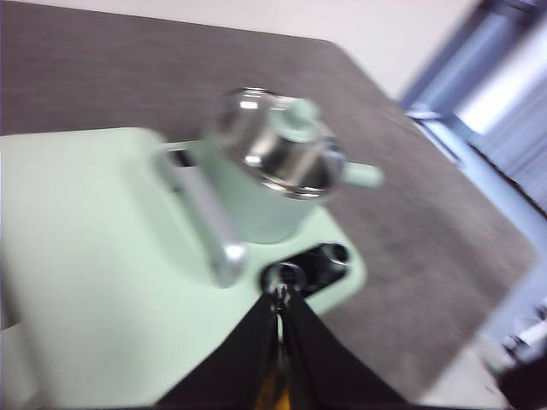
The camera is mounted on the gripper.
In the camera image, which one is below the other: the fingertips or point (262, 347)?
Point (262, 347).
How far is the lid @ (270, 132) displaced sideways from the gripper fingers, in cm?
Left by 1.1cm.
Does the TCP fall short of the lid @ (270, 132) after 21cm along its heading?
Yes.
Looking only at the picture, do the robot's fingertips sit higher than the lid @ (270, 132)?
No.
